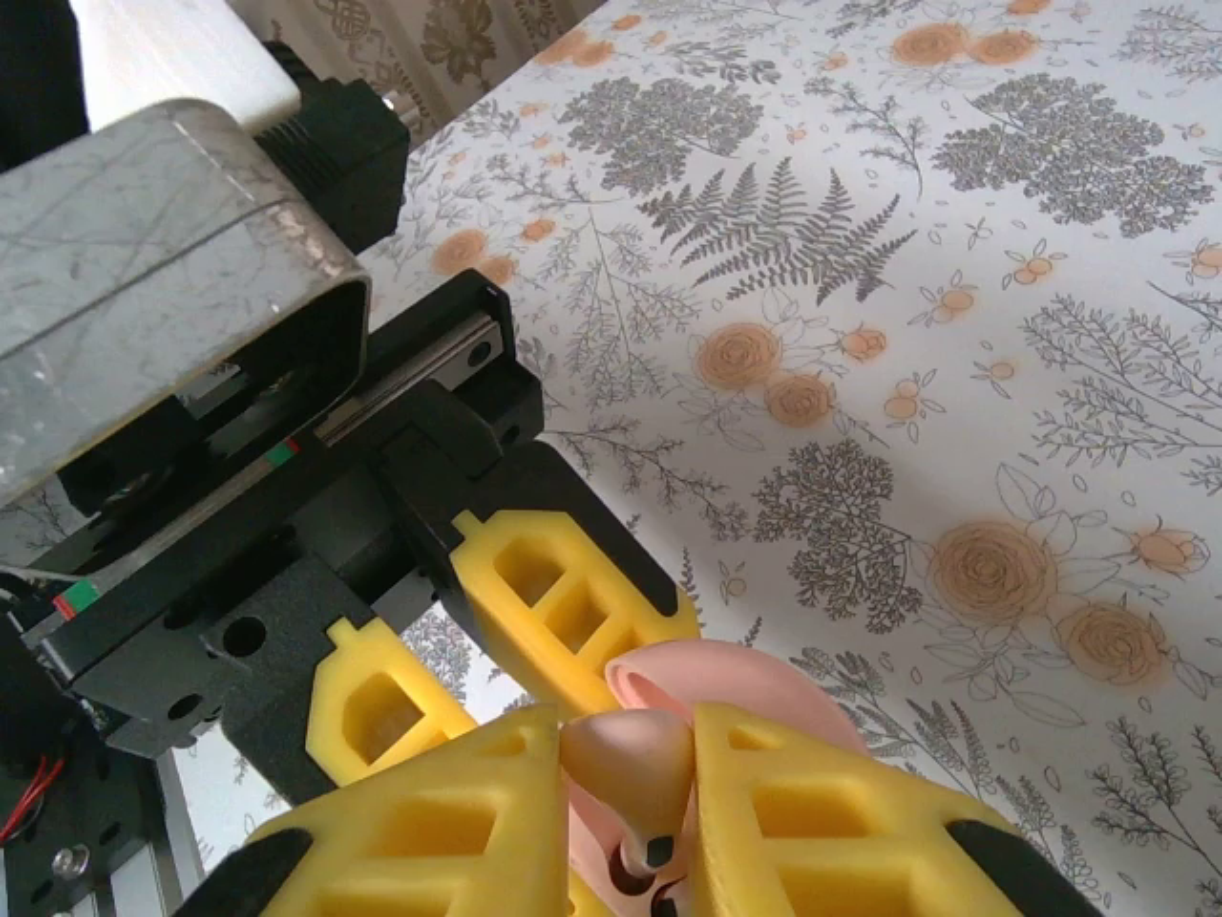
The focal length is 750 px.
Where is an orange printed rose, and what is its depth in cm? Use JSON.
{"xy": [1117, 648], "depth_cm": 23.8}
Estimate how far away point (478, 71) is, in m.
0.639
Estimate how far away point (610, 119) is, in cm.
49.9
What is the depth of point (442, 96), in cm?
63.3
